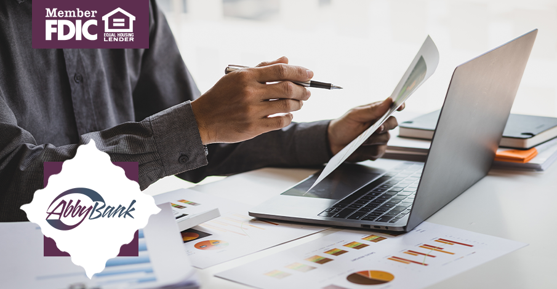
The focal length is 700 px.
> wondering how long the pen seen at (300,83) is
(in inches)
Around 6.1 in, longest side.
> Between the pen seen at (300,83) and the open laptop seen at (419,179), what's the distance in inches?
Around 7.6 in, point to point.
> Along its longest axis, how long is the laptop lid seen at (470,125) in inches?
around 11.0 in
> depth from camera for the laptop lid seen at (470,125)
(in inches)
32.6 in from the camera.
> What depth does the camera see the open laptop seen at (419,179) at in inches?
Roughly 34.3 in.
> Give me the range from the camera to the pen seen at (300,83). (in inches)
Estimated at 34.3 in.
